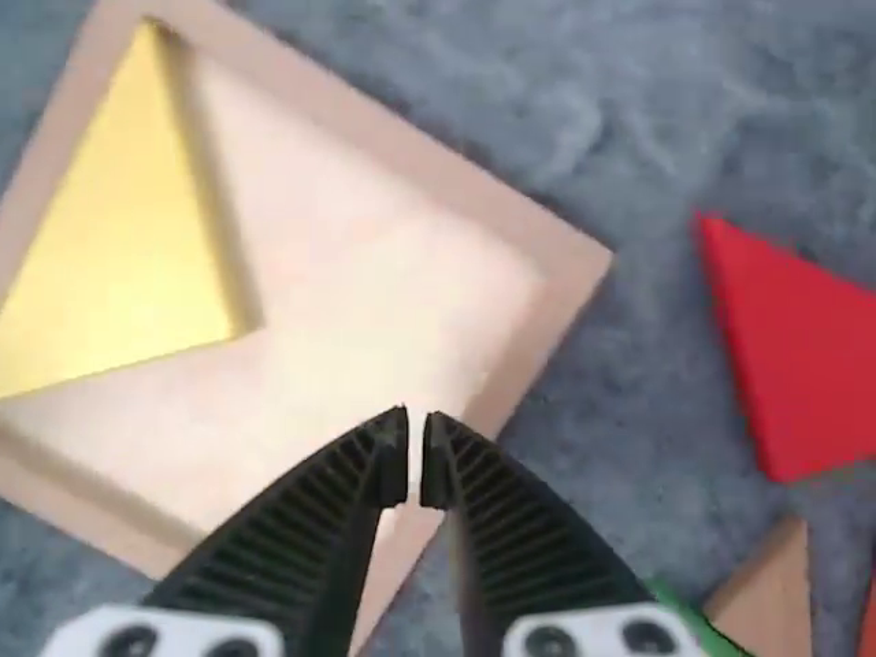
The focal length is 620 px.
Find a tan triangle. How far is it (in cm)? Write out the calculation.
Position in the image: (769, 591)
Opposite edges: (722, 586), (808, 586)
Size in the image = 808 − 722 = 86 px
Physical size ≈ 2.1 cm
Depth = focal length × physical size ÷ size in the image = 620 × 2.1 ÷ 86 = 15.1 cm
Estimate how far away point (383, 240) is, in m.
0.148
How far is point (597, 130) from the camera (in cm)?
14.3
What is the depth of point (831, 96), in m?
0.141
